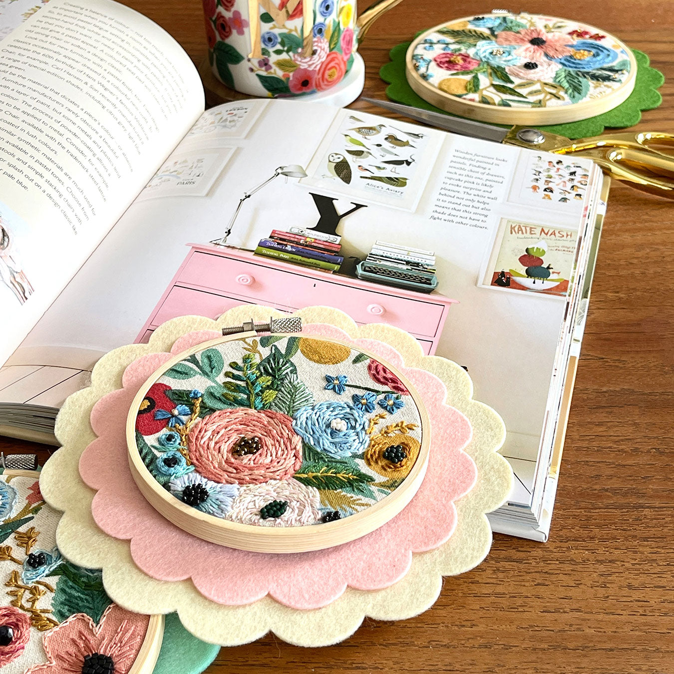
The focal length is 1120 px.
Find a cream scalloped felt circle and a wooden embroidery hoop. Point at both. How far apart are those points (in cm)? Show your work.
Cream scalloped felt circle: pixel (269, 609), depth ≈ 36.4 cm
Wooden embroidery hoop: pixel (274, 533), depth ≈ 36.5 cm
Difference in the image plane ≈ 2.5 cm
Depth difference = 36.5 - 36.4 = 0.1 cm
Total distance = sqrt(difference in the image plane^2 + depth difference^2) = sqrt(2.5^2 + 0.1^2) = 2.5 cm
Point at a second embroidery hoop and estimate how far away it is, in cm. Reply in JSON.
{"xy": [277, 533], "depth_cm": 36.5}
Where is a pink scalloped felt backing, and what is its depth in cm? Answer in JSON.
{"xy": [260, 567], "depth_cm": 37.2}
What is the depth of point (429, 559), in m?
0.378
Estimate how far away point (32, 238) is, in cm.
49.0
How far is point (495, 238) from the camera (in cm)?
52.6
